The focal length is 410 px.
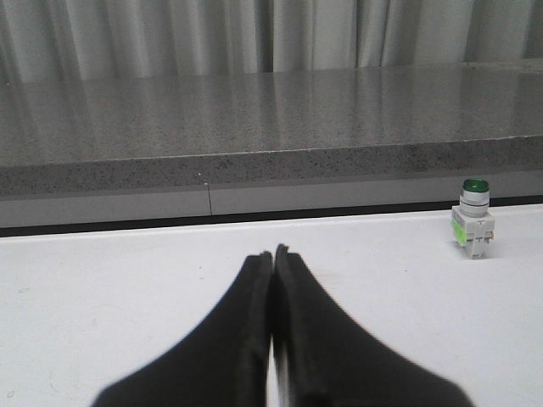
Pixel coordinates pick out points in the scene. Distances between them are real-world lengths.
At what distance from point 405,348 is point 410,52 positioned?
96.7cm

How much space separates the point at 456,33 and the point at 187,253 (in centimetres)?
95.6

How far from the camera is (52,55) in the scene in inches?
43.03

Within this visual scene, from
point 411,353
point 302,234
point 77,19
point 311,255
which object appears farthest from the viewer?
point 77,19

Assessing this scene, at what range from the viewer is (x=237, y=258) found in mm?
469

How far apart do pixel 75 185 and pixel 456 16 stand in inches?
39.28

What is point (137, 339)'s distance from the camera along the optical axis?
1.187 ft

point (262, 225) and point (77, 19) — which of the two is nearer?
point (262, 225)

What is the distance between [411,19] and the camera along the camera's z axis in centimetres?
108.1

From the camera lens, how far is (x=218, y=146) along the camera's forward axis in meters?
0.53

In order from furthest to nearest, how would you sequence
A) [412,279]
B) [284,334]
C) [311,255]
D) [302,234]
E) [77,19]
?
[77,19] → [302,234] → [311,255] → [412,279] → [284,334]

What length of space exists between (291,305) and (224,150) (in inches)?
17.09

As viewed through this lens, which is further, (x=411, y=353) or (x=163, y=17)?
(x=163, y=17)

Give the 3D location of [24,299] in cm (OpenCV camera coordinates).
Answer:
(-24.7, 11.5, 41.8)

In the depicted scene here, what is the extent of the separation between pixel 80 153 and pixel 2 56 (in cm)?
76.6

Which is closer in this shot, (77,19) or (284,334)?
(284,334)

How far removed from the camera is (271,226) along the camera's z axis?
531 mm

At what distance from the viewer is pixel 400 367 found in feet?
0.22

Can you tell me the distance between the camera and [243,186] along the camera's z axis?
52.9cm

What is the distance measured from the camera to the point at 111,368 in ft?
1.10

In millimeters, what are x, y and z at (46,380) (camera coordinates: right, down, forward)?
(-176, 153, 327)

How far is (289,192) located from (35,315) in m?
0.31

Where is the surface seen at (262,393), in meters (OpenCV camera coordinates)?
(-0.002, 0.039, 0.078)
